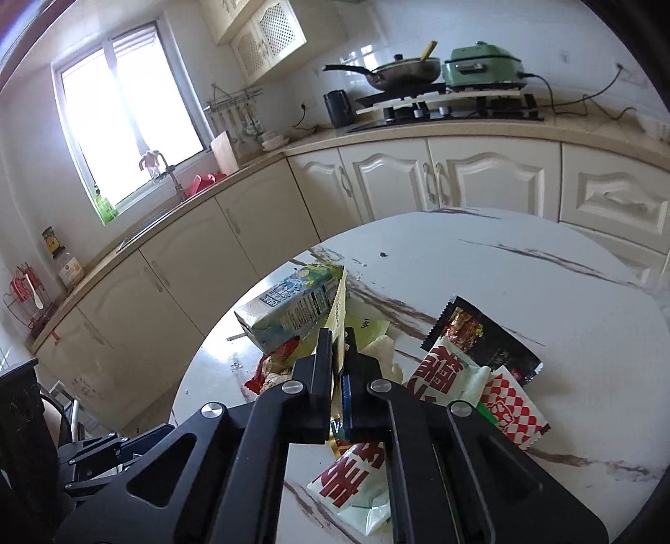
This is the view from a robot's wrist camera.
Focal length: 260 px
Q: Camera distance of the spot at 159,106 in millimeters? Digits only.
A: 1222
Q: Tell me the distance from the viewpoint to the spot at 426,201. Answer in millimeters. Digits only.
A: 813
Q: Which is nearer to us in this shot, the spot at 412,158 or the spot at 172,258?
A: spot at 412,158
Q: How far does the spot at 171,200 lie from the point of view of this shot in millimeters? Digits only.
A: 1348
